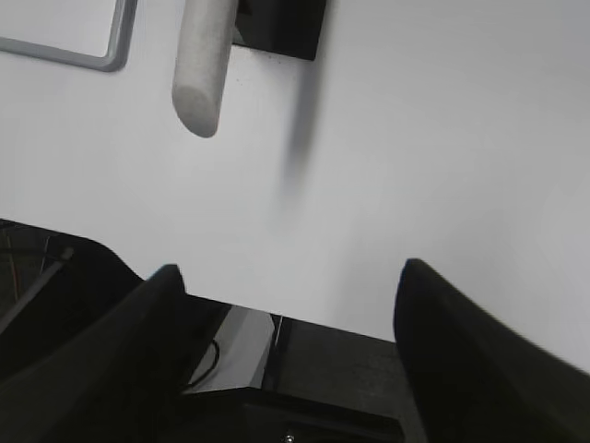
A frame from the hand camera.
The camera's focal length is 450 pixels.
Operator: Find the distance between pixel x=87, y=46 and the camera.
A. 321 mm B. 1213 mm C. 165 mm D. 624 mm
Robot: A
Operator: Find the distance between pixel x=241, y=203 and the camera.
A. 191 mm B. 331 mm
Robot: B
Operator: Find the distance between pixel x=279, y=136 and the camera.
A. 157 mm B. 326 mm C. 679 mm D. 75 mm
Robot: B
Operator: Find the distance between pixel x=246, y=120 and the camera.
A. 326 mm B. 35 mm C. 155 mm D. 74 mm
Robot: A
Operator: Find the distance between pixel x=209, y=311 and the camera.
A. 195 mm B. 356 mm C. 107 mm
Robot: B
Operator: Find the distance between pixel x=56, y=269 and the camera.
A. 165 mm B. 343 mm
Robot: B
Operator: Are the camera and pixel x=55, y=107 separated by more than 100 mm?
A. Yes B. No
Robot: A
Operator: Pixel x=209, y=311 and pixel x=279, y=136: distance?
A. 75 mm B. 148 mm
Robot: B
